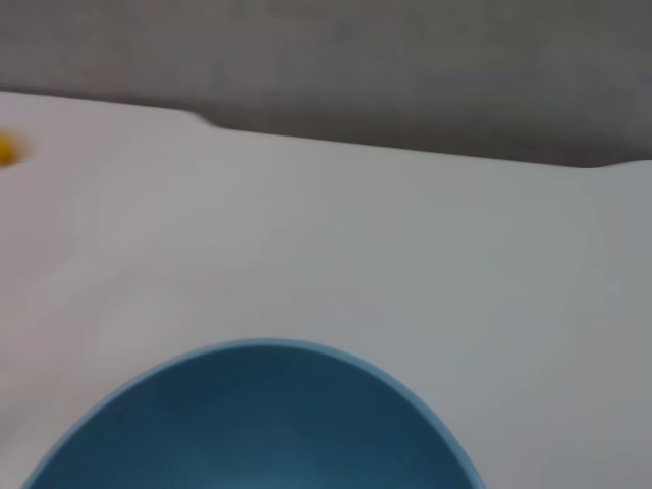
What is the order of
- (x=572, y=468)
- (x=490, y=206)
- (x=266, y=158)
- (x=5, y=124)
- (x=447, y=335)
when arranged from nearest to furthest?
(x=572, y=468) < (x=447, y=335) < (x=490, y=206) < (x=266, y=158) < (x=5, y=124)

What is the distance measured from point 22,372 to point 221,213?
0.180 metres

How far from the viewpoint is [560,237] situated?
0.427 metres

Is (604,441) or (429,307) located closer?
(604,441)

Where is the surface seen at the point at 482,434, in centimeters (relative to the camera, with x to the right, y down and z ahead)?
(7.5, 9.4, 31.0)

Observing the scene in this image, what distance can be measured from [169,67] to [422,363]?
408 millimetres

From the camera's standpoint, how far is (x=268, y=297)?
40.2 cm

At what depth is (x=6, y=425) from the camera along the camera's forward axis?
13.29 inches

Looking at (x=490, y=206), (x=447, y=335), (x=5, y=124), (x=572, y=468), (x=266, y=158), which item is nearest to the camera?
(x=572, y=468)

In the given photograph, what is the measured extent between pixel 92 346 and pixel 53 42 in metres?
0.394

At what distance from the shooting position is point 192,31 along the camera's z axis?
567mm

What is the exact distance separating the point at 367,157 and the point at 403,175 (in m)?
0.044

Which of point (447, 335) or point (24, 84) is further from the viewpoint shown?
point (24, 84)

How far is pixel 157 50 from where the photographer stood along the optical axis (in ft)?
1.954

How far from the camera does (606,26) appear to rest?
44.8 centimetres

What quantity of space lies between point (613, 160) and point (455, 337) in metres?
0.256

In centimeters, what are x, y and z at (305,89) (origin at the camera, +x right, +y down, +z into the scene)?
(-2.5, -14.3, 56.5)

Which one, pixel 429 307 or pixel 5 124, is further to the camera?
pixel 5 124

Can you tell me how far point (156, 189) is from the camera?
51.8 cm

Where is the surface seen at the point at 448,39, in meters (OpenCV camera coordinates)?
(0.091, -0.163, 0.490)

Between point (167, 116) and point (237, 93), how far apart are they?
3.14 inches

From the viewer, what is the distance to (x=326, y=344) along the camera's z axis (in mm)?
365

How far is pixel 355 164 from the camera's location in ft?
1.722
